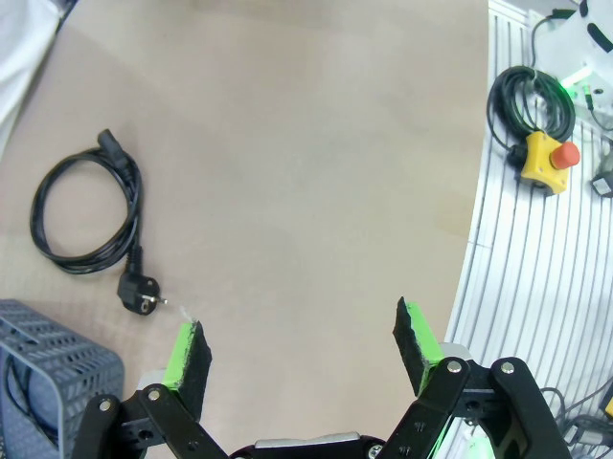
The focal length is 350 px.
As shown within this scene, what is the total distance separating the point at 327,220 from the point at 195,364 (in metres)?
0.230

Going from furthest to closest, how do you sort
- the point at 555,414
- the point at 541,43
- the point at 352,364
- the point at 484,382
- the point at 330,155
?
the point at 541,43, the point at 555,414, the point at 330,155, the point at 352,364, the point at 484,382

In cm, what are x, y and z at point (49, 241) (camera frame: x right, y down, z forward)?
(-30.1, 0.8, 32.7)

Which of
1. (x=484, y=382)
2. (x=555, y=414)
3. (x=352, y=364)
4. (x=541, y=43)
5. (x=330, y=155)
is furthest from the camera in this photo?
(x=541, y=43)

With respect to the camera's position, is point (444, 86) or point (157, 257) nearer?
point (157, 257)

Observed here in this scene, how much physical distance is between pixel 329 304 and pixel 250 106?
0.707 ft

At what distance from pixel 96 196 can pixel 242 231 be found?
0.175m

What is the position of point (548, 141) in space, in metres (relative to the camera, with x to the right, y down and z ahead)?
(0.373, -0.145, 0.433)

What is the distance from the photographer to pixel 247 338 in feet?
1.046

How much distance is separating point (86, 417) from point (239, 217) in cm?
26.4

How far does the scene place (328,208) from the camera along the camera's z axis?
33.2 centimetres

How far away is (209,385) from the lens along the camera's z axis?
12.35 inches

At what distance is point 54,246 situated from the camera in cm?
32.7

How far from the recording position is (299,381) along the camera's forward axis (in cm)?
31.5

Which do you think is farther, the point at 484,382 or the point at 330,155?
the point at 330,155

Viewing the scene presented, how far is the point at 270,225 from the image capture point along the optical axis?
33.0 centimetres

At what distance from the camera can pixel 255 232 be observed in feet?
1.079

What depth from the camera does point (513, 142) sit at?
1.615ft

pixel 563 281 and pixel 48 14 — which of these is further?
pixel 563 281

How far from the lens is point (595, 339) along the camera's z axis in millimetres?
456

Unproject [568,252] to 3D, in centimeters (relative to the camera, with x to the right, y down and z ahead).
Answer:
(44.5, 3.2, 47.4)

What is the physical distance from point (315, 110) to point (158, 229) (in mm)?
201

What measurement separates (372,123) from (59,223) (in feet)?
1.200
